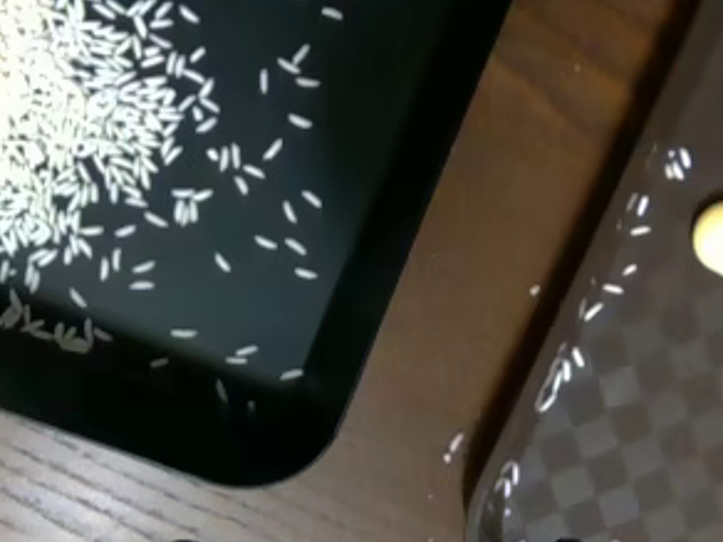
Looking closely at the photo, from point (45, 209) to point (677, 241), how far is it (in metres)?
0.191

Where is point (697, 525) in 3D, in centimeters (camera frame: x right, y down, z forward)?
(11.1, 8.5, 26.2)

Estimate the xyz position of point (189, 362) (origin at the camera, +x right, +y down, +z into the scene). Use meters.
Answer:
(-0.051, 0.027, 0.240)

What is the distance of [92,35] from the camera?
0.750 ft

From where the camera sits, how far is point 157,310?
9.33 inches

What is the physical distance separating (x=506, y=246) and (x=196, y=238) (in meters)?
0.094

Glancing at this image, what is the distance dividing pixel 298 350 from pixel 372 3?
10.4 centimetres

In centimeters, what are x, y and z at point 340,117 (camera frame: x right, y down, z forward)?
(-0.6, -4.5, 23.8)

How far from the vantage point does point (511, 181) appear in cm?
24.9

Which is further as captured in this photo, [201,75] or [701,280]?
[701,280]

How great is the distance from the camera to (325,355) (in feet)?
0.790

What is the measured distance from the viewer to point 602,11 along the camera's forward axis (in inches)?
9.74

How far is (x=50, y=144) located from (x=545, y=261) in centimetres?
15.1

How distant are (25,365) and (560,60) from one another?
18.1 cm

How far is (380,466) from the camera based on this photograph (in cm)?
25.2

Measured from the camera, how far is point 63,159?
23.0 cm

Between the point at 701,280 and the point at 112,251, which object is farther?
the point at 701,280

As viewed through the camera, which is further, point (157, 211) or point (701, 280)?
point (701, 280)

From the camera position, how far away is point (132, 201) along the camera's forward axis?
0.233 metres

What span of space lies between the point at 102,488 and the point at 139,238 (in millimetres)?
78

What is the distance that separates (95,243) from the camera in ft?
0.765
